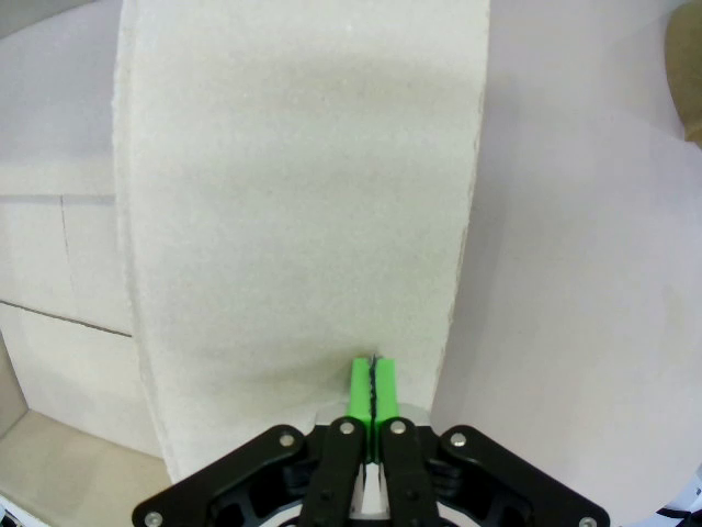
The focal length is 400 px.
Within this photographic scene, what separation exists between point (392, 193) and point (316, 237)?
27mm

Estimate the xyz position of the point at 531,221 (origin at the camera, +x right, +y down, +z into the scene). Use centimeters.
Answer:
(9.7, -2.8, 19.6)

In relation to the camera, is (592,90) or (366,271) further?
(592,90)

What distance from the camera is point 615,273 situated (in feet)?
0.663

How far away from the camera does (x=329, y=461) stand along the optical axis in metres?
0.087

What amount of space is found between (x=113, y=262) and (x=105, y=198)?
0.138 ft

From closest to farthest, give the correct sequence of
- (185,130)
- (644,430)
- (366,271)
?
(185,130) → (366,271) → (644,430)

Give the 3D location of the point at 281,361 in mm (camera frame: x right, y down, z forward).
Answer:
(-25, 31, 133)

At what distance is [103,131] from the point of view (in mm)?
190

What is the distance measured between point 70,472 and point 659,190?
48.2cm

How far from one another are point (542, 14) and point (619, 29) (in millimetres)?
51

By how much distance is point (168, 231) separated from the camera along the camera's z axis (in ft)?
0.378

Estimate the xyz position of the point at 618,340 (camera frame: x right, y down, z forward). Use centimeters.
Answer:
(17.8, 4.6, 21.7)

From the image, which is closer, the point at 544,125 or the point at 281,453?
the point at 281,453

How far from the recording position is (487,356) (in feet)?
0.741

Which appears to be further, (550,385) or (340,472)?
(550,385)

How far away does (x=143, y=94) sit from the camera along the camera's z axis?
0.100m

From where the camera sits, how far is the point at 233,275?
120 millimetres

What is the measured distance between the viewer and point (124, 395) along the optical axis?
0.258 meters

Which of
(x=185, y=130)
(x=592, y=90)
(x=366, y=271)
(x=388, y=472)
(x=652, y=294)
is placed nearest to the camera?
(x=388, y=472)

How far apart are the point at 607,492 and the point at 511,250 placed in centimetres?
27.6

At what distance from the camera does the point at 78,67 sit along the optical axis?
6.91 inches
